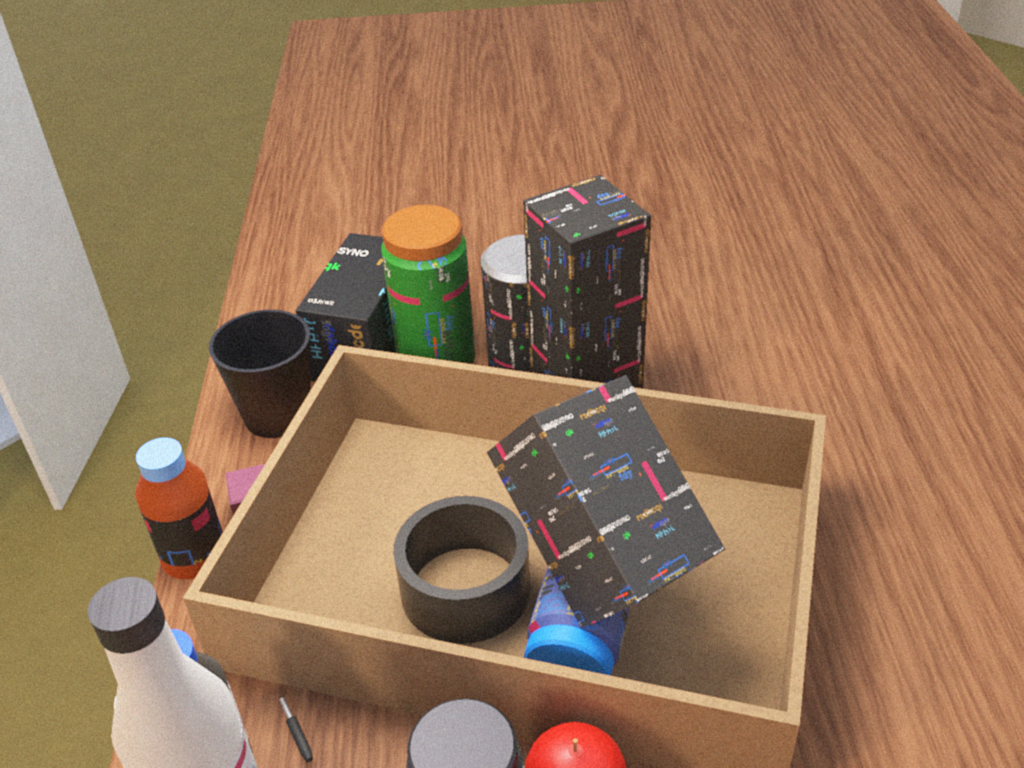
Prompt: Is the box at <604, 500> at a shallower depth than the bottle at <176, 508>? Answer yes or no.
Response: yes

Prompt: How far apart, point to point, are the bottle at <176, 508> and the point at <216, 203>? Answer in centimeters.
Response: 207.6

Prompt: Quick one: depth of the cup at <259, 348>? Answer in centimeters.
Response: 92.1

